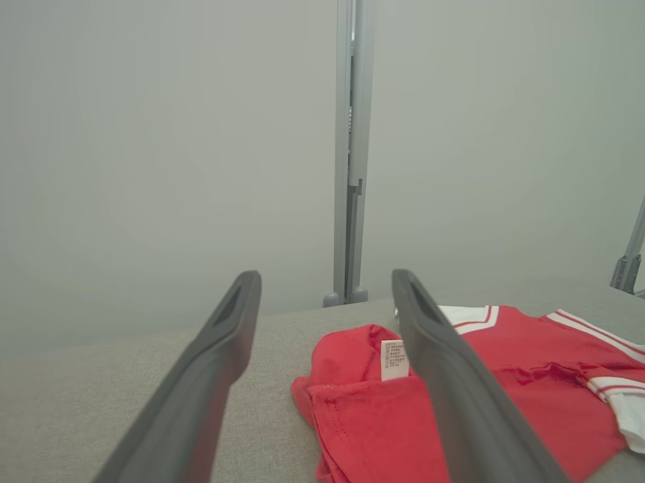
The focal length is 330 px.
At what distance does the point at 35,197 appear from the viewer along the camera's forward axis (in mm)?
529

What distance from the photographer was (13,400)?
290mm

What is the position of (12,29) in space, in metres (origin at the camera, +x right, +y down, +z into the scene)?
(-0.446, -0.306, 0.452)

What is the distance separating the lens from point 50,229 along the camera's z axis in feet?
1.805

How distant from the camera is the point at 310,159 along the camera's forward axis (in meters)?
0.657

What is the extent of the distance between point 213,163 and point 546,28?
783 millimetres

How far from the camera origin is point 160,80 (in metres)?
0.536

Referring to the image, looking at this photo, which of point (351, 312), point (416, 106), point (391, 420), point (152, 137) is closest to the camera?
point (391, 420)

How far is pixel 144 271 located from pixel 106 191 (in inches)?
6.13

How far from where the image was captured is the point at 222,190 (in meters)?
0.621

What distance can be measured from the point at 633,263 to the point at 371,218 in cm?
95.1

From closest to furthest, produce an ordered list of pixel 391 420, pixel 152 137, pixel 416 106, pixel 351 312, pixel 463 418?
pixel 463 418 < pixel 391 420 < pixel 351 312 < pixel 152 137 < pixel 416 106

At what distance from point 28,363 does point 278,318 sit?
269 mm

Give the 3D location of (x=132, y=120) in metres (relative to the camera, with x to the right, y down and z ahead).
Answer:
(-0.311, -0.199, 0.541)

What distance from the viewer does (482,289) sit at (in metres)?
0.527

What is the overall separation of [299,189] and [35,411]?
0.503 metres

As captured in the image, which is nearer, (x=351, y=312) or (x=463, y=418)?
(x=463, y=418)

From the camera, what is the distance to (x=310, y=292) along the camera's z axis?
0.748m

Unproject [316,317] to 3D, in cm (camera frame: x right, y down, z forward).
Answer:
(-0.8, 10.0, 43.8)

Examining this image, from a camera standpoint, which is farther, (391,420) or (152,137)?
(152,137)

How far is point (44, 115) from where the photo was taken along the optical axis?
500 mm

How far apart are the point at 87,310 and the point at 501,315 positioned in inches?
26.76

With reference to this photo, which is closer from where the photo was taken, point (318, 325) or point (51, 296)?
point (318, 325)
